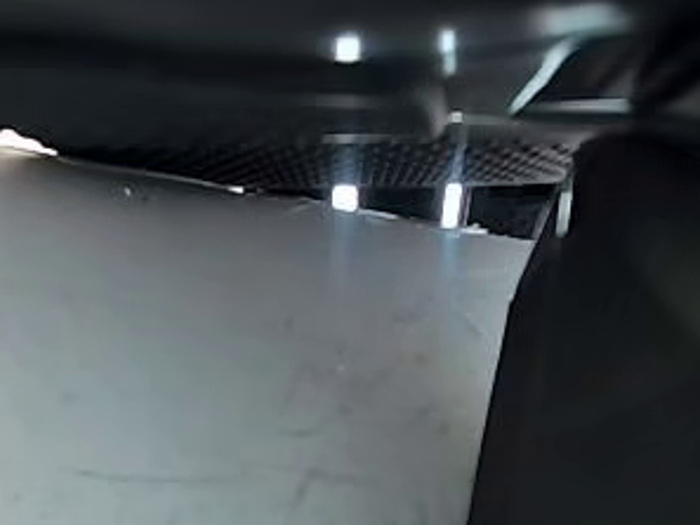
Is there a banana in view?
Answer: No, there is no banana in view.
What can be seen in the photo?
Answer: There is a scuffed grey surface, a dark shape on the right, a dark area with a mesh-like pattern, and some bright white spots.
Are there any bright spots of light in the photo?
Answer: Yes, there are several bright white spots of light.
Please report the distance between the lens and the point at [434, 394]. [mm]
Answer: About 70 mm.
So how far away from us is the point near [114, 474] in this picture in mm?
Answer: About 64 mm.
